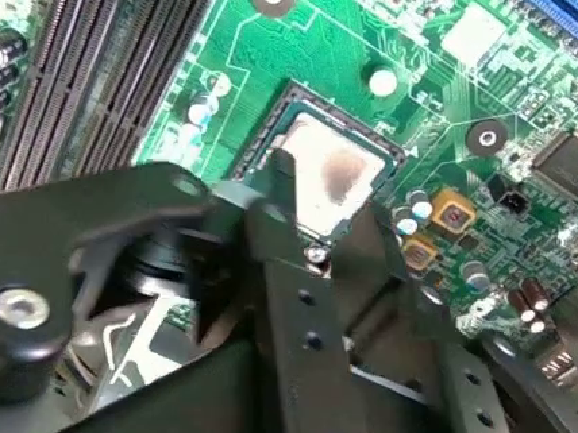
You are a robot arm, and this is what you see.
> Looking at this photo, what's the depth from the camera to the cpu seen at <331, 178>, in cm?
16.6 centimetres
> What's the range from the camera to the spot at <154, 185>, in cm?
10.3 centimetres
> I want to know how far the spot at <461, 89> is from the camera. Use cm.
15.5 centimetres
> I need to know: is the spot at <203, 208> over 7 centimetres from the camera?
yes
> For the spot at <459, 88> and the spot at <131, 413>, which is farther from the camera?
the spot at <459, 88>
